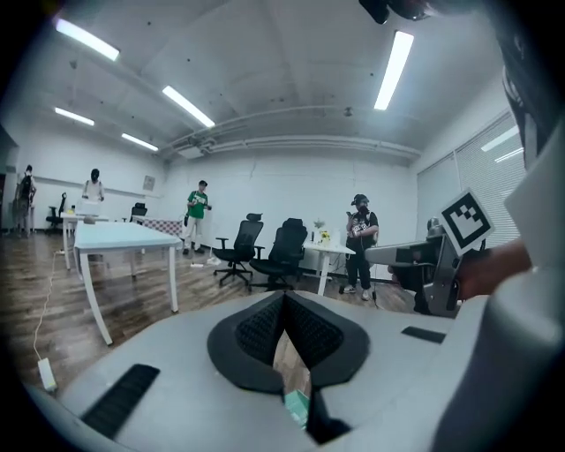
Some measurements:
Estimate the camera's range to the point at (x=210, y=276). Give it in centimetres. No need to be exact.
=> 190
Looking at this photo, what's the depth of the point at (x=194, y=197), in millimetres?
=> 2847
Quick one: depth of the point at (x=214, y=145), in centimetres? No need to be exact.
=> 300
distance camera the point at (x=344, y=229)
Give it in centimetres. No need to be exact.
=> 256
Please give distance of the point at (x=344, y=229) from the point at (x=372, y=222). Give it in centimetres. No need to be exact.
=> 79
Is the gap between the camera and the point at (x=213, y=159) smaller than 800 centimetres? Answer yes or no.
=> yes
